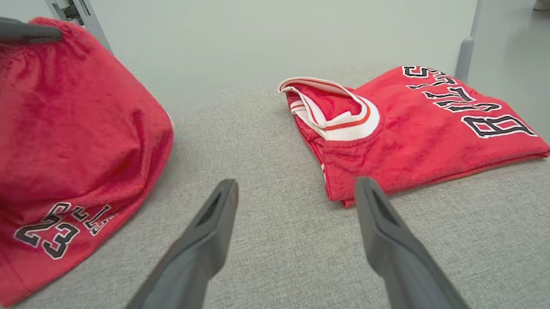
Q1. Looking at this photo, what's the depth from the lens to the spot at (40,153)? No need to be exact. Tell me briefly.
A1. 22 centimetres, roughly.

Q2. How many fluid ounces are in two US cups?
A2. 16 fluid ounces

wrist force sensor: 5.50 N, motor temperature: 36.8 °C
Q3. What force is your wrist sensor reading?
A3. 5.50 N

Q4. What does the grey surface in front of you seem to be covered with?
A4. Woven fabric

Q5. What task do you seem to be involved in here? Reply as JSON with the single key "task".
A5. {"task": "folding red sports clothing"}

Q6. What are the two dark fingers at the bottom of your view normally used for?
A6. They are normally used to grasp and hold objects.

